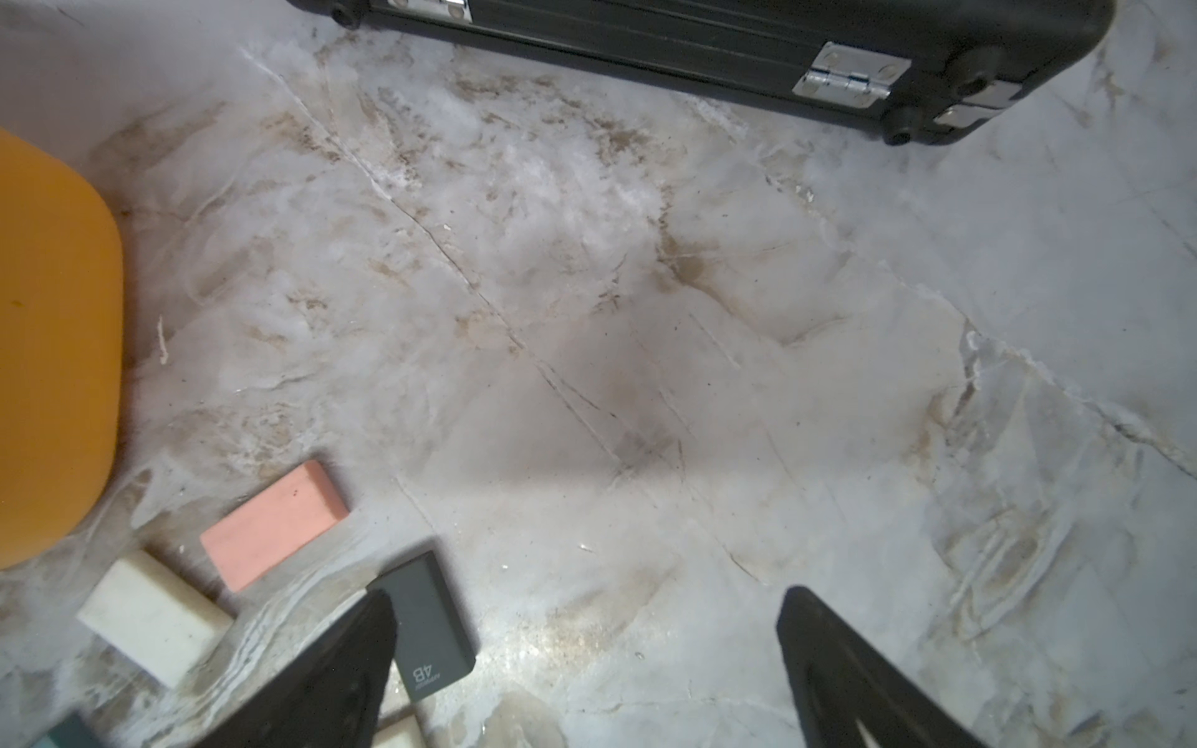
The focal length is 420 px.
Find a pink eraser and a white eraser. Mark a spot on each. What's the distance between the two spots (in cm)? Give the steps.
Pink eraser: at (280, 520), depth ≈ 15.7 cm
White eraser: at (151, 616), depth ≈ 15.2 cm
Offset in the image plane ≈ 5.3 cm
Depth offset = 15.7 − 15.2 = 0.5 cm
Total distance = √(offset in the image plane² + depth offset²) = √(5.3² + 0.5²) = 5.3 cm
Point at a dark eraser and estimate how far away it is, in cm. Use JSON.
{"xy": [434, 650], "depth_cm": 15.7}
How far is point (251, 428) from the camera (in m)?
0.168
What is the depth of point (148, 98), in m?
0.173
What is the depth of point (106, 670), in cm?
15.9
